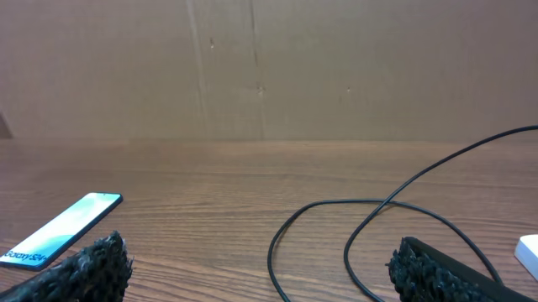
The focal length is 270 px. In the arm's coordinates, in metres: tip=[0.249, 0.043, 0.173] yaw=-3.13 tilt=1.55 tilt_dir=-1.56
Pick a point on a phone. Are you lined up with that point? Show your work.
Phone: pixel (36, 252)
Where the gripper would land if lowered vertically: below the image
Error right in the image ≈ -0.326 m
Error up in the image ≈ 0.193 m
Image right, in the arm's axes = (cos(yaw), sin(yaw)) = (cos(-3.13), sin(-3.13)) = (-1.000, -0.012)
Image up, in the arm's axes = (-sin(yaw), cos(yaw)) = (0.012, -1.000)
Move = error right × image right + error up × image up = -0.326 × (-1.000, -0.012) + 0.193 × (0.012, -1.000) = (0.328, -0.189) m
Target = tip + move = (0.249, 0.043) + (0.328, -0.189) = (0.577, -0.146) m
Length of the move = √(0.328² + (-0.189)²) = 0.379 m
Lined up (within 0.02 m)? 0.379 ≥ 0.02, so no
